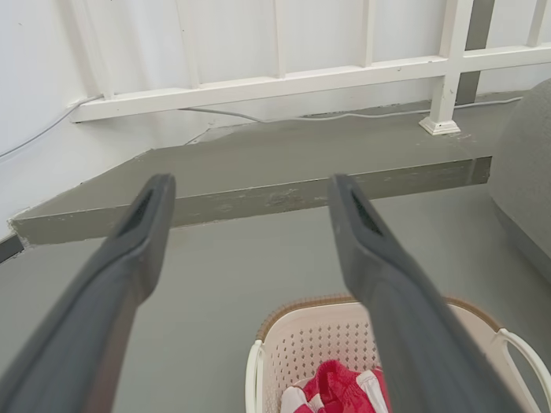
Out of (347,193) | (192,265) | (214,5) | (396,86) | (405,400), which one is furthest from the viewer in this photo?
(396,86)

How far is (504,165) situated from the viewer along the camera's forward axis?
0.657 m

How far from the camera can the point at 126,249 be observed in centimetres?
8.0

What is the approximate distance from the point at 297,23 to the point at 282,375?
2.777 ft

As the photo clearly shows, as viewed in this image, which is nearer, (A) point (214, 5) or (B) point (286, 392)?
(B) point (286, 392)

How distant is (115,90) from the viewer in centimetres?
80.7

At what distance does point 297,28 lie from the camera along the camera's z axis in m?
0.995

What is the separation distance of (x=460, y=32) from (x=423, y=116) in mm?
248

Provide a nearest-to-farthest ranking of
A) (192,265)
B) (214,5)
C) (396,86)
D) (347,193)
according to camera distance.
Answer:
(347,193) < (192,265) < (214,5) < (396,86)

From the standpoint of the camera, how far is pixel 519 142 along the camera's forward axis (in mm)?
616

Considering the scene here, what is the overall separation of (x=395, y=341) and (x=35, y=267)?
2.865 ft

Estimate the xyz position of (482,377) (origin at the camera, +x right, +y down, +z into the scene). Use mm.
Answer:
(31, 26, 63)

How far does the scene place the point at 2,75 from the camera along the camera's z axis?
64.3 centimetres

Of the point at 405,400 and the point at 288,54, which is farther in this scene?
the point at 288,54

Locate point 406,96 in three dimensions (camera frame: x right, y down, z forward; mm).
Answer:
(381, -323, 1126)

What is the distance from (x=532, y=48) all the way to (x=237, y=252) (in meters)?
0.817

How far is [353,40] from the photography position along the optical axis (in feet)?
3.357

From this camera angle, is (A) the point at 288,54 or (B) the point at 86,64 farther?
(A) the point at 288,54

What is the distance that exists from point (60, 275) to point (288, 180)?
50.8 cm

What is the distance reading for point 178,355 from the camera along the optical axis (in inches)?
24.04

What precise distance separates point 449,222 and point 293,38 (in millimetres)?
604

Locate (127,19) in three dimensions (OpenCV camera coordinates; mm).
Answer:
(-335, -426, 801)

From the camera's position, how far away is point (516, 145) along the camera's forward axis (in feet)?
2.044
